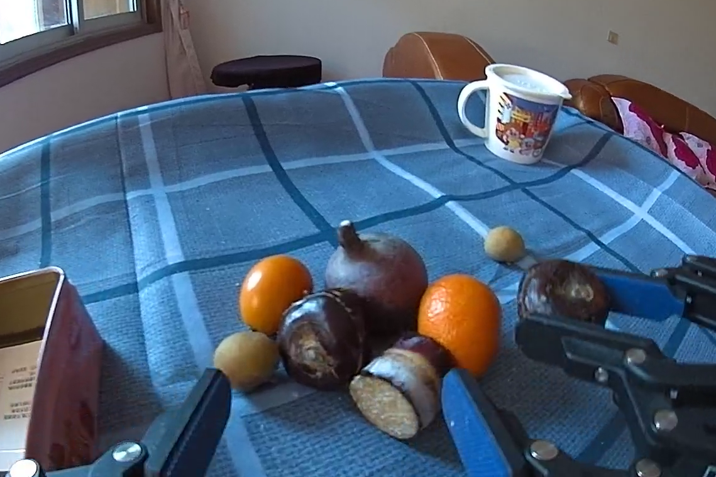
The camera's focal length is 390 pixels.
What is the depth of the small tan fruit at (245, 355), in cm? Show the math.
Real span ≈ 2.6 cm
Endpoints: (229, 336), (268, 382)
Span in pixels = √((268 - 229)² + (382 - 336)²) = 60 px
Distance from the camera = focal length × real span / span in pixels = 390 × 2.6 / 60 = 16.9 cm
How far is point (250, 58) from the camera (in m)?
1.95
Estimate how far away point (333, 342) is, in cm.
15.1
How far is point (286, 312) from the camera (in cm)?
16.8
